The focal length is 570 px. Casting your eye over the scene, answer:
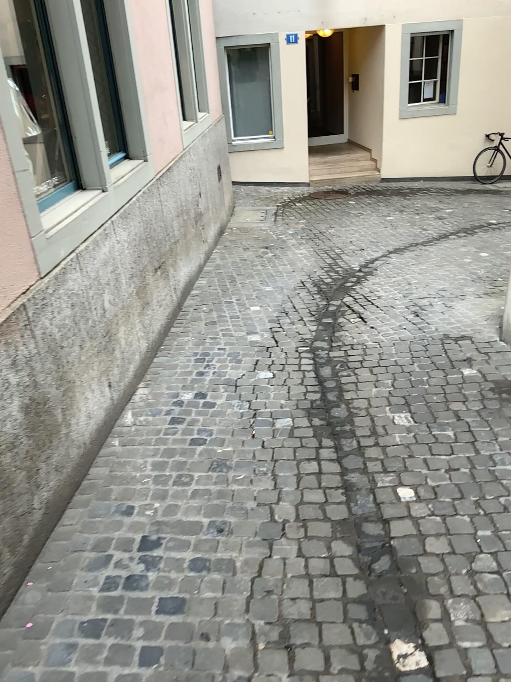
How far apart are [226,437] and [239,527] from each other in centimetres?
73

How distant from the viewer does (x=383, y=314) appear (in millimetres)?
4582

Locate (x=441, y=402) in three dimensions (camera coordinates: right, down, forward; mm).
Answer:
(1057, 387, 3193)

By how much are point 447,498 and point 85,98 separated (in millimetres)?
2748

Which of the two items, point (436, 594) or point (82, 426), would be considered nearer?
point (436, 594)

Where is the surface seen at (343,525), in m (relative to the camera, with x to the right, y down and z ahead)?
(0.37, 0.79, 2.34)

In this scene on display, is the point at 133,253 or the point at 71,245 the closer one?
the point at 71,245

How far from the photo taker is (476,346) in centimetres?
385

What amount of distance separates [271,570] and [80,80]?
2.65m

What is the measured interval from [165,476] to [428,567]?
125 centimetres

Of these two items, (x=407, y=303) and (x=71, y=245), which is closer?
(x=71, y=245)

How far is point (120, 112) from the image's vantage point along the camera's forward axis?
399 centimetres

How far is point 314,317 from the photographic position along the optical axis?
4641 millimetres

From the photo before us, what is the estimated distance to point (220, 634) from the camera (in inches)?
73.1

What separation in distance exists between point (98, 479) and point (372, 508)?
1.28 metres

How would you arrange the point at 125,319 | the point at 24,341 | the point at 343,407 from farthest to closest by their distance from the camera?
the point at 125,319 → the point at 343,407 → the point at 24,341

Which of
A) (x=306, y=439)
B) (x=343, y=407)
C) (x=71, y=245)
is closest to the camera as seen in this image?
(x=71, y=245)

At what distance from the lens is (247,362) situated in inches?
154

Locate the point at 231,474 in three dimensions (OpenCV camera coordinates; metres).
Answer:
(-0.11, 0.67, 2.71)

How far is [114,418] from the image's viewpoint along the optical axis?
318 cm

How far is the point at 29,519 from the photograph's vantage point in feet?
7.14

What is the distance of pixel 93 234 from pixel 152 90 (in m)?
1.85

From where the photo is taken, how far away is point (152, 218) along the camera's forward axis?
4.21 metres
